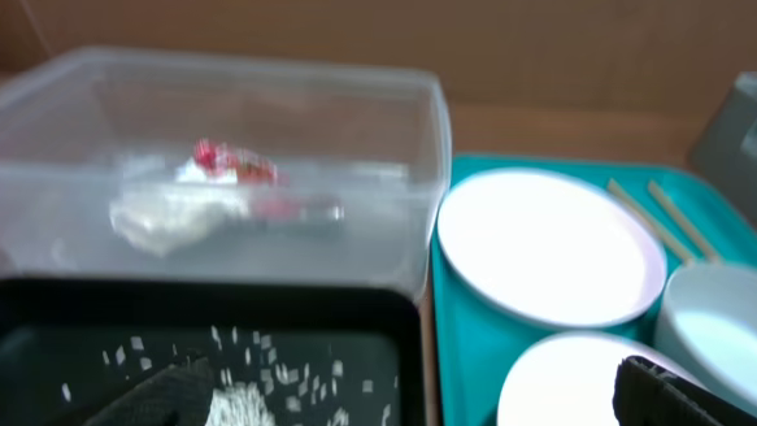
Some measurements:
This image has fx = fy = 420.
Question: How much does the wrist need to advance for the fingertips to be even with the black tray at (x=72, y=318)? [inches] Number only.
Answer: 5.5

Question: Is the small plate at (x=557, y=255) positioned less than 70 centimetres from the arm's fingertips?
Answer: Yes.

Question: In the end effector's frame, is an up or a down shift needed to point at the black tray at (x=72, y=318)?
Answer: down

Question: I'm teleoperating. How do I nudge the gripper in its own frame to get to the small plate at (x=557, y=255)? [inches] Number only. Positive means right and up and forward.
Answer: (4.7, -4.3, 9.5)

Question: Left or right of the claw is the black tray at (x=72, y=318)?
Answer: left

